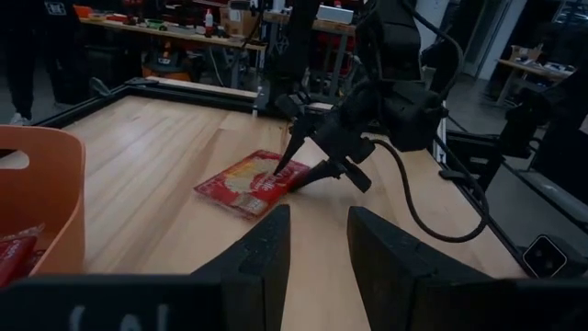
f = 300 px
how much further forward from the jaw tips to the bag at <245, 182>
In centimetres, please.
30.6 centimetres.
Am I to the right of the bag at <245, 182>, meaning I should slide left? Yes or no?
Yes.
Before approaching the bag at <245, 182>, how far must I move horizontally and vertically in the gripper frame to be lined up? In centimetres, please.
8.5 centimetres left; 11.3 centimetres down.
